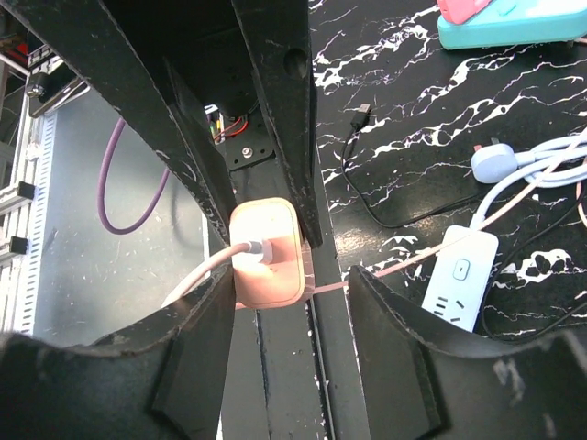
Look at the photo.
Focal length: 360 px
- point <362, 259> camera range: 37.8 cm
- 3D distance between point <362, 259> and point <394, 270>: 3.5 cm
- point <154, 367> depth: 6.4 cm
- point <257, 361> z distance from camera: 39.1 cm
- farthest of point <186, 268> and point <16, 99>: point <16, 99>
